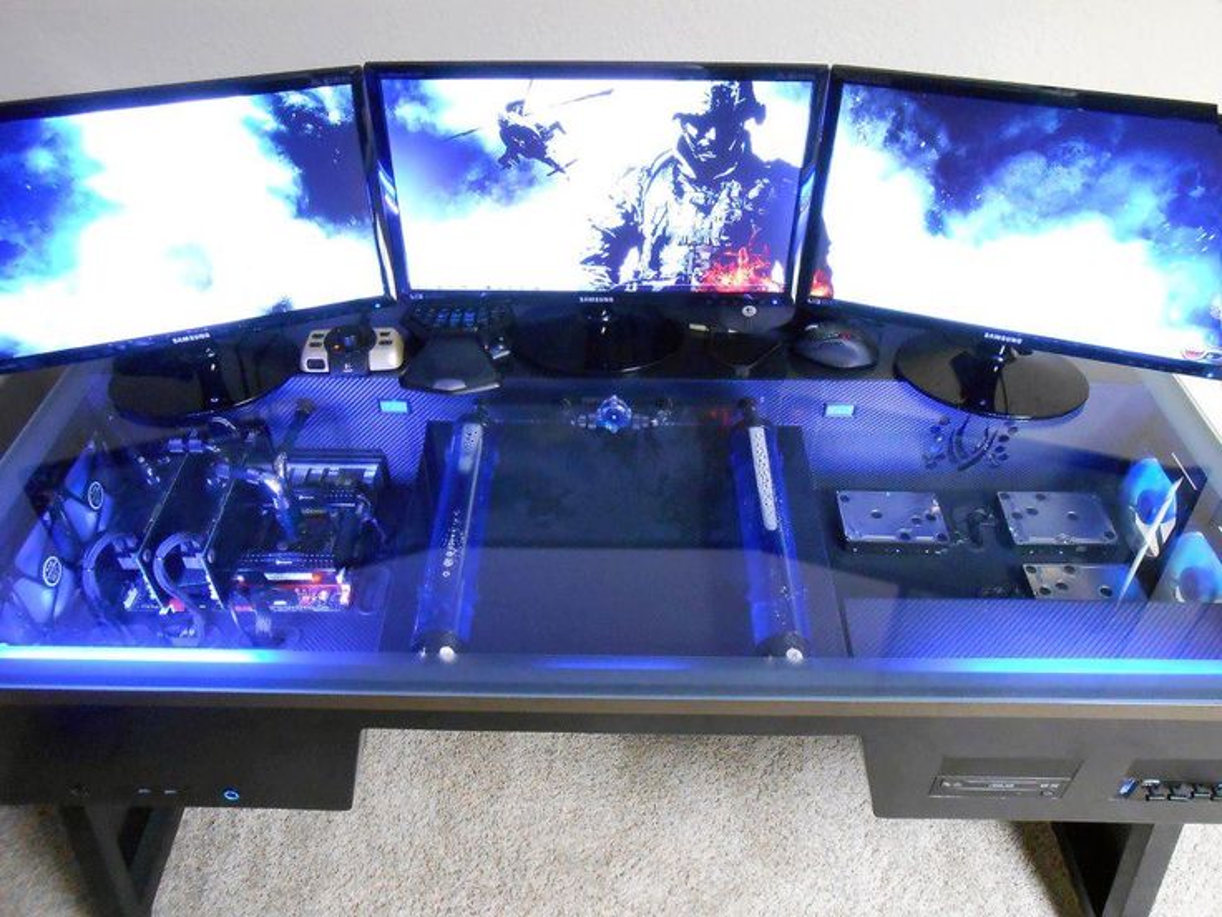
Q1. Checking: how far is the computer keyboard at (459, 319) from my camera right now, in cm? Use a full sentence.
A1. The computer keyboard at (459, 319) is at a depth of 211.9 cm.

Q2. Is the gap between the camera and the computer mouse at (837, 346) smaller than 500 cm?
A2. Yes

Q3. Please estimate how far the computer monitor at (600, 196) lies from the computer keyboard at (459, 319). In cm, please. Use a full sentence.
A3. The computer keyboard at (459, 319) lies at a distance from the computer monitor at (600, 196) of about 28.4 cm.

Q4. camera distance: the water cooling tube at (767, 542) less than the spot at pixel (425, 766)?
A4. Yes

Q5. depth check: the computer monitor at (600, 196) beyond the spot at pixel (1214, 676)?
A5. Yes

